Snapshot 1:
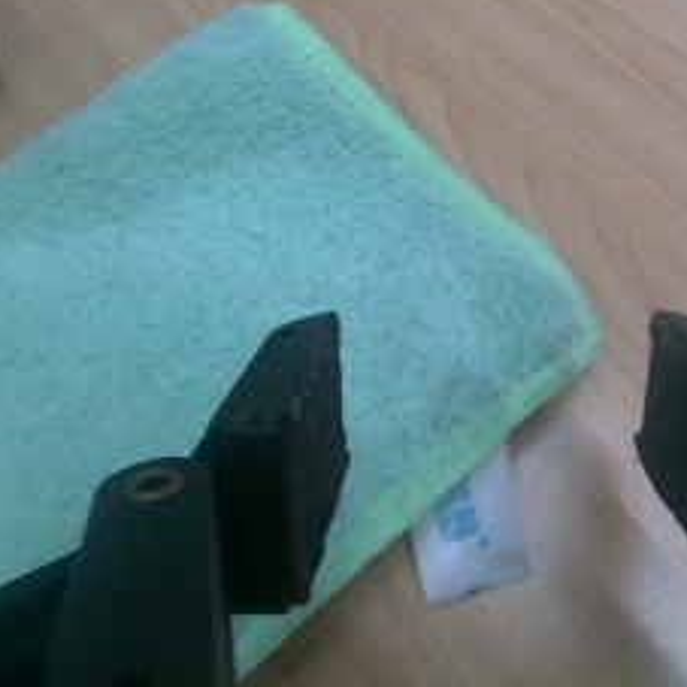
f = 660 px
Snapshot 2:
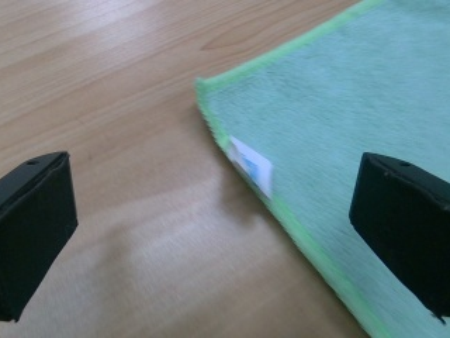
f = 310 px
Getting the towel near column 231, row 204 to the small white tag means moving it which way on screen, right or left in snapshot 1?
right

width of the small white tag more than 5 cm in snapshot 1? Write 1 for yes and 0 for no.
0

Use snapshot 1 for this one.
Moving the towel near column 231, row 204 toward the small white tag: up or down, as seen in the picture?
down

